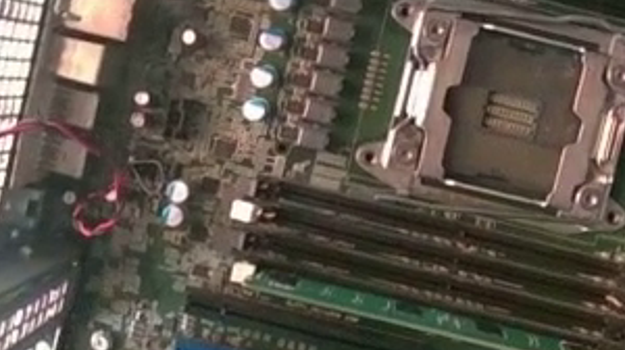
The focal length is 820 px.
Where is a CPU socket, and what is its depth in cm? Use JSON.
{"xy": [513, 103], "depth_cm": 30.7}
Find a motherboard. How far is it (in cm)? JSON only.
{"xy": [461, 119], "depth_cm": 30.7}
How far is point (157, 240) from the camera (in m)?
0.316
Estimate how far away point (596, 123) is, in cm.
30.4
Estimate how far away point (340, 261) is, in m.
0.313
